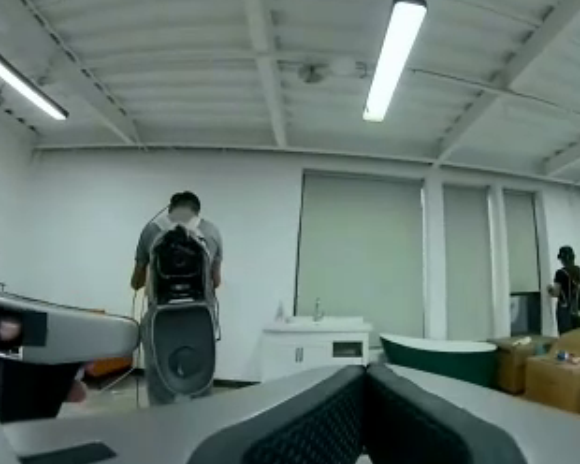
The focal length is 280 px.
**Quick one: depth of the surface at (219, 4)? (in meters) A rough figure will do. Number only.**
1.7

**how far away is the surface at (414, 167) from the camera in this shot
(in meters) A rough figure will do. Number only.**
3.4

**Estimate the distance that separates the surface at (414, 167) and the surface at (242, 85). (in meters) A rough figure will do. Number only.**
2.3

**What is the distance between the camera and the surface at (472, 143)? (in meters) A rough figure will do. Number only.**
2.9

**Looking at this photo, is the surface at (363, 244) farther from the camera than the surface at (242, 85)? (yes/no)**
Yes.

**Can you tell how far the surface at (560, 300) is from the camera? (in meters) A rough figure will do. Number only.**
2.2

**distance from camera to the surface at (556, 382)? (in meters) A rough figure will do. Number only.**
1.5

